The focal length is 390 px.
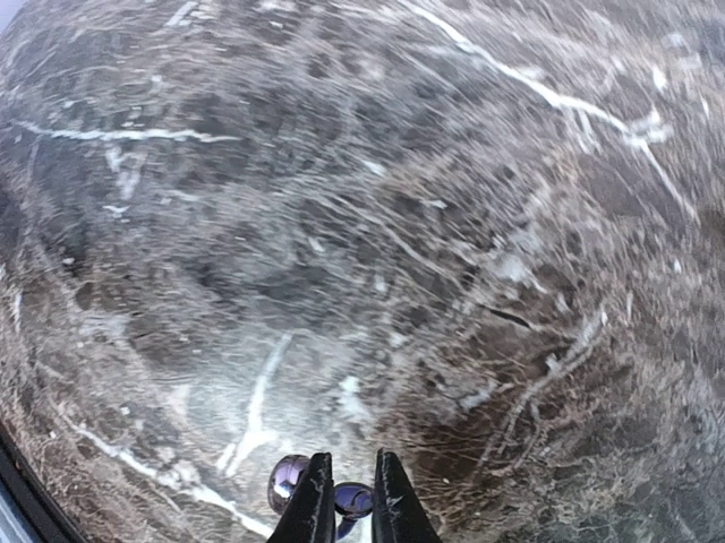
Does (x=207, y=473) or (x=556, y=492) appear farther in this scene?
(x=207, y=473)

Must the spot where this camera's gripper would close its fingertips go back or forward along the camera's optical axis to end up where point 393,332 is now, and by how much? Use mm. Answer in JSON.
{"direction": "forward", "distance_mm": 51}

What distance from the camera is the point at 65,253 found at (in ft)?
0.619

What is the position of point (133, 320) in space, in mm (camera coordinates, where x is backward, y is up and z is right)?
(-169, -24, -107)

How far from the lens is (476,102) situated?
15.5cm

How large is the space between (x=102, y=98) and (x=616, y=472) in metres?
0.351

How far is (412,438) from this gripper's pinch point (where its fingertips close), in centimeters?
4.8

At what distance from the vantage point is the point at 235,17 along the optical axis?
196 mm

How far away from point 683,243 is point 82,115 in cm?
35.6

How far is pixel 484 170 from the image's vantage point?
0.149 metres

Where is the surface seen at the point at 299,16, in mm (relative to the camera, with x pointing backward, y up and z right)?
(-186, 145, -29)

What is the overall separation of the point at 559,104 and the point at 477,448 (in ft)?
0.492

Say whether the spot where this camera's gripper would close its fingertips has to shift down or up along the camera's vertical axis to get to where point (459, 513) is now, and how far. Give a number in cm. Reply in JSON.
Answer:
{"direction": "down", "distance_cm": 4.0}

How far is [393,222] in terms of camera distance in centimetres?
15.2

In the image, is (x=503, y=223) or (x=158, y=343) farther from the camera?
(x=158, y=343)

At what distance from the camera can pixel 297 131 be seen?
0.169 meters

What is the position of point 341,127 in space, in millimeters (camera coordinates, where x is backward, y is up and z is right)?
(-165, 65, -5)

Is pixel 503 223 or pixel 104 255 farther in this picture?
pixel 104 255

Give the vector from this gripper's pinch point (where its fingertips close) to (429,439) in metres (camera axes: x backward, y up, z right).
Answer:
(-0.040, -0.010, 0.029)

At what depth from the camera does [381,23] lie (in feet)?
0.570

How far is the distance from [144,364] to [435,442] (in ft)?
0.441

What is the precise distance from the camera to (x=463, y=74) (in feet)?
0.521

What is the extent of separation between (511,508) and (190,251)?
0.175m

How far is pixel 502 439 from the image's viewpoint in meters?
0.128

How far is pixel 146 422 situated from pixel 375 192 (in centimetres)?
14.9
